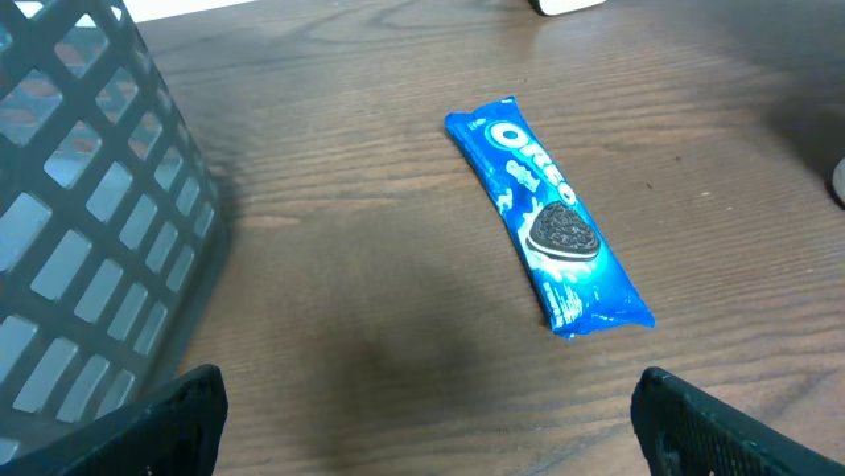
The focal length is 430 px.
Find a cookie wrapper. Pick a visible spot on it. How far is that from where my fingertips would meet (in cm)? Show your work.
Where the fingertips would meet: at (421, 390), depth: about 9.5 cm
Cookie wrapper: at (590, 302), depth: about 24.1 cm
Ahead = object depth - fingertip depth = 24.1 - 9.5 = 14.6 cm
Right of the fingertips: about 9.4 cm
Down from the fingertips: about 0.2 cm
Total distance = sqrt(ahead^2 + right^2 + down^2) = sqrt(14.6^2 + 9.4^2 + 0.2^2) = 17.4 cm
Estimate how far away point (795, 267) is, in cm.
26.8
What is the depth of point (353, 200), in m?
0.32
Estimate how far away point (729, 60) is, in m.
0.38
